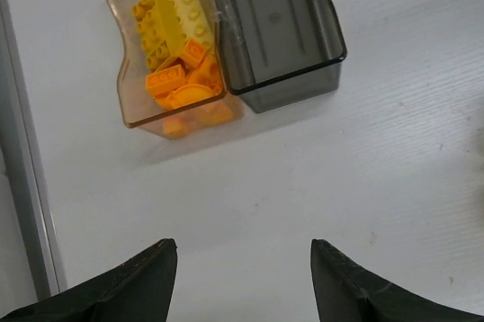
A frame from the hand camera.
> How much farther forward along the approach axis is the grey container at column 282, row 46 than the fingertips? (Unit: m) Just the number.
0.208
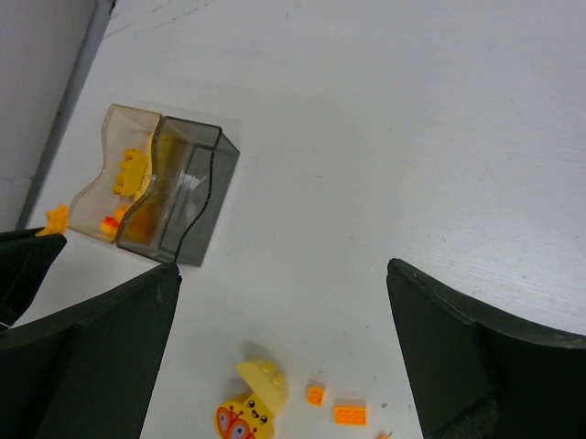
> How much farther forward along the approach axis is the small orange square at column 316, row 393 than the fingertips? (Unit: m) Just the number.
0.021
